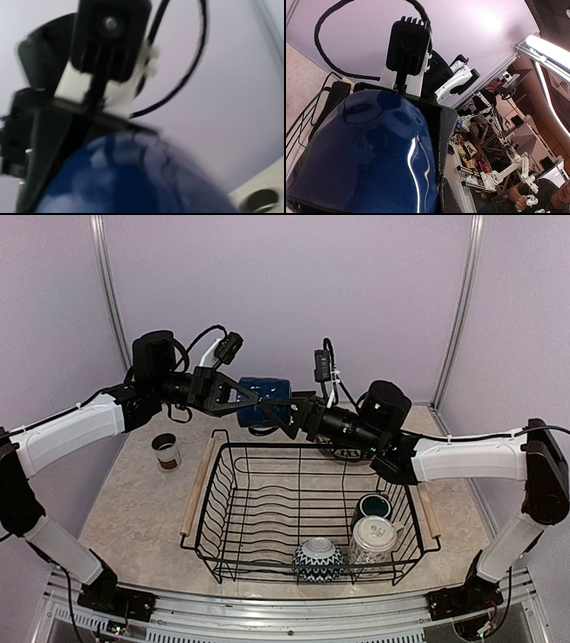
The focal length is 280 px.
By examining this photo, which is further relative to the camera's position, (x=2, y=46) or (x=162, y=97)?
(x=162, y=97)

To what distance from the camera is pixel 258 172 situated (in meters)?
0.765

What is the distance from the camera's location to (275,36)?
27.93 inches

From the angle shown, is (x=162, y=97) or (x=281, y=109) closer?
(x=162, y=97)

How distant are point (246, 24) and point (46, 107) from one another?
0.683 meters

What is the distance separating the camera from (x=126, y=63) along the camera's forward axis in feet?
0.504

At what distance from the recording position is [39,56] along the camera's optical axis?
0.765 ft

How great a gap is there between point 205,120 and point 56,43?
546mm

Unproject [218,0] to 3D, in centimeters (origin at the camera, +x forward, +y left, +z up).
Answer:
(69.2, -19.6, 27.1)

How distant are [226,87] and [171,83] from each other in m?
0.149

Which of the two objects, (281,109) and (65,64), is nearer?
(65,64)

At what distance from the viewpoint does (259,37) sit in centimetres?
72.7

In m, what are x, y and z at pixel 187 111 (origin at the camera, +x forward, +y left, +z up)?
(0.703, -0.114, -0.011)

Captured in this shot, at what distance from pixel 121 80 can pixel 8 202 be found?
0.599 m

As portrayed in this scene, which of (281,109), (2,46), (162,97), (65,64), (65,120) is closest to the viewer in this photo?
(65,120)

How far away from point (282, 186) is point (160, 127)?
321 millimetres

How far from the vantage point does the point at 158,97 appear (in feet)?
2.242

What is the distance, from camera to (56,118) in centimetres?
15.0

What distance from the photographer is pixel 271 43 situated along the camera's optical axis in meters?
0.721

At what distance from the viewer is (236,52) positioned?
0.716m

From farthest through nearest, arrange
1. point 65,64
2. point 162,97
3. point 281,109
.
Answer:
point 281,109 → point 162,97 → point 65,64

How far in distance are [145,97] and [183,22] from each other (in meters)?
0.206

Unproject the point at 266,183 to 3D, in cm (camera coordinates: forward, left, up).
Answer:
(64.8, -30.5, -18.6)
